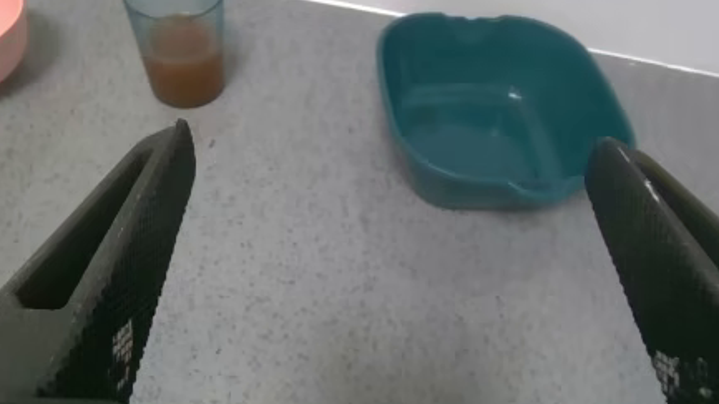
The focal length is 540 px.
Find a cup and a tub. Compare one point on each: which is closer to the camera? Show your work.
Cup: at (176, 34), depth ~ 44.8 cm
Tub: at (498, 107), depth ~ 56.0 cm
Depths: 44.8 < 56.0
Closer: cup
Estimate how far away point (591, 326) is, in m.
0.421
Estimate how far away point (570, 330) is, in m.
0.417
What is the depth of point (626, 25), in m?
0.618
